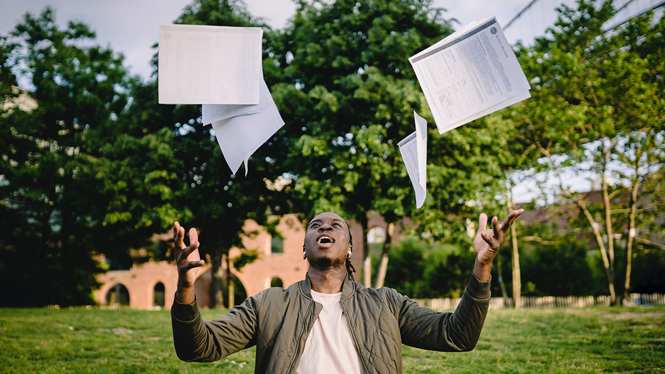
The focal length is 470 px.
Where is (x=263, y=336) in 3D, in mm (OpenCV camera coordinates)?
(-403, 871, 2754)

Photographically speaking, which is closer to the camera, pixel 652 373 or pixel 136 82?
pixel 652 373

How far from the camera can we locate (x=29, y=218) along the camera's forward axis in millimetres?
21500

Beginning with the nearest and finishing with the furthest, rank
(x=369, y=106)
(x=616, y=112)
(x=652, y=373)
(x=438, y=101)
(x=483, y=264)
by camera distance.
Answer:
(x=483, y=264), (x=438, y=101), (x=652, y=373), (x=369, y=106), (x=616, y=112)

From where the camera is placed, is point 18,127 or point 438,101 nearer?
point 438,101

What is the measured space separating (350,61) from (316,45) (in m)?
1.14

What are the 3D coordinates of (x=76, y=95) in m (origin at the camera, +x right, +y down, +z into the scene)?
(-10.77, -3.87, 20.00)

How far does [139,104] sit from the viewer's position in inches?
707

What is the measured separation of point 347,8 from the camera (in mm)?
15062

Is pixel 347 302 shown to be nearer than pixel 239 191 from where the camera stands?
Yes

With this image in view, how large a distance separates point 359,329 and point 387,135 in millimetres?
11489

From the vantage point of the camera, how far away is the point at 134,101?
18234 millimetres

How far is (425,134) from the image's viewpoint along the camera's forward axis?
3424 mm

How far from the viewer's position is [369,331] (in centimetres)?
275

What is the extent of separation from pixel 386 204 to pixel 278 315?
10713mm

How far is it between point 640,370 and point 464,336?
415 centimetres

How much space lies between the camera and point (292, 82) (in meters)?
15.8

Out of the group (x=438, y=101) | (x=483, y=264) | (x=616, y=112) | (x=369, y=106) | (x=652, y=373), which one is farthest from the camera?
(x=616, y=112)

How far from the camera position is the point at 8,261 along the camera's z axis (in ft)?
70.1

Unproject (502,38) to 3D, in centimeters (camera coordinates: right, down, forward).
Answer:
(115, -100, 319)

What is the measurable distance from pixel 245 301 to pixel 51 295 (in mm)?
25623

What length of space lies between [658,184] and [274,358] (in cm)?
2068

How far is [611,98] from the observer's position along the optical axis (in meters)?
16.0
